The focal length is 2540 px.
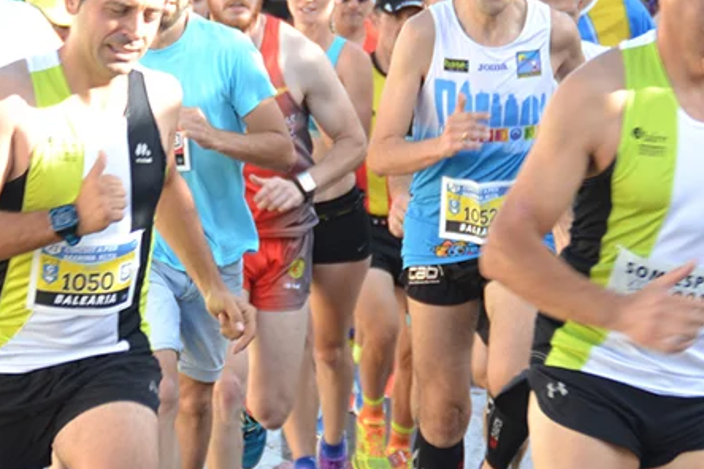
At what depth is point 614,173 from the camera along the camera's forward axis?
584 centimetres

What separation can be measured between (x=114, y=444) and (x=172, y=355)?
67.0 inches

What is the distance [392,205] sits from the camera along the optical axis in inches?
342

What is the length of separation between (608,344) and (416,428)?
11.0 feet

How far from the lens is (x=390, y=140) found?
8048 millimetres

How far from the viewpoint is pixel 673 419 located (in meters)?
5.86

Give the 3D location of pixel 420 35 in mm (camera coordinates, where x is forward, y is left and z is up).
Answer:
(8275, -225, 648)

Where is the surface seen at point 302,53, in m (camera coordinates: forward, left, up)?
(9.02, 0.18, 0.64)

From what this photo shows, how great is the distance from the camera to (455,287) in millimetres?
8285

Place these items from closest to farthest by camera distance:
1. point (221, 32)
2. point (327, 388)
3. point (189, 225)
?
1. point (189, 225)
2. point (221, 32)
3. point (327, 388)

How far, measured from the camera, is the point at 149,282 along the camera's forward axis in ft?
26.3

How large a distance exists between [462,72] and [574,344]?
2455 mm

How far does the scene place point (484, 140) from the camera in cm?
759

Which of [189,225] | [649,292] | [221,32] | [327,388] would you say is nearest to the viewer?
[649,292]

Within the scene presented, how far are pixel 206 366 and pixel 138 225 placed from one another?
6.02ft

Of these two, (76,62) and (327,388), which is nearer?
(76,62)

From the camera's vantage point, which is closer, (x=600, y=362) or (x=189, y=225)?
(x=600, y=362)

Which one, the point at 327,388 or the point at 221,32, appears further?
the point at 327,388

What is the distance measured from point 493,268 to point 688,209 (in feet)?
1.52

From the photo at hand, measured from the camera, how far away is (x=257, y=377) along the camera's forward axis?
28.9ft

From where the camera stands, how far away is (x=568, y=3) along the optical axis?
9.44 metres

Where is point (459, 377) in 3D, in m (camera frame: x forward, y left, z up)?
(8.16, -0.34, -0.46)

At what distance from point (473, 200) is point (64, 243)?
2.30m
